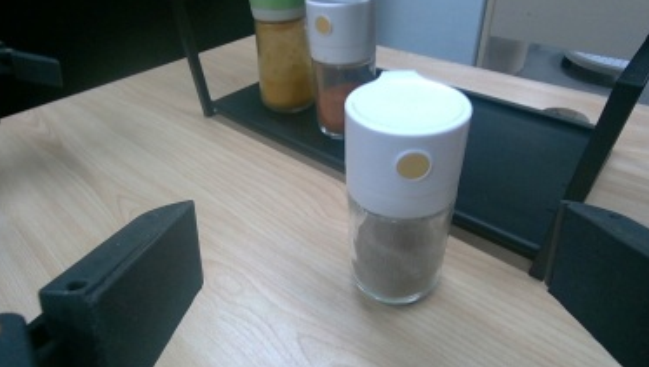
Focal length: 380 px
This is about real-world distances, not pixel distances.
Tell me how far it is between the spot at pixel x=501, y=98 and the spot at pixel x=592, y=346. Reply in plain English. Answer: Close to 34.8 cm.
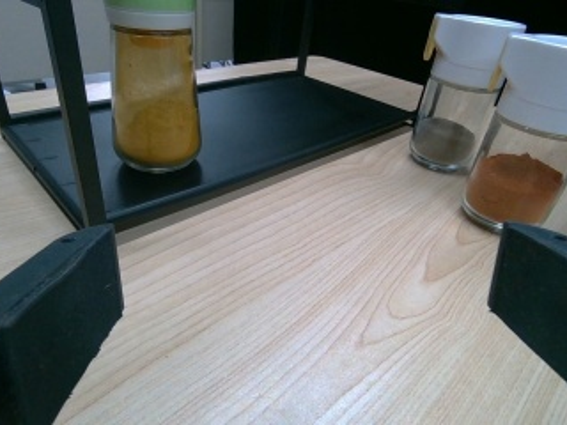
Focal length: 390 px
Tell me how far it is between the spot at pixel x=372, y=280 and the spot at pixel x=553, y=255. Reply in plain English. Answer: Close to 16.7 cm.
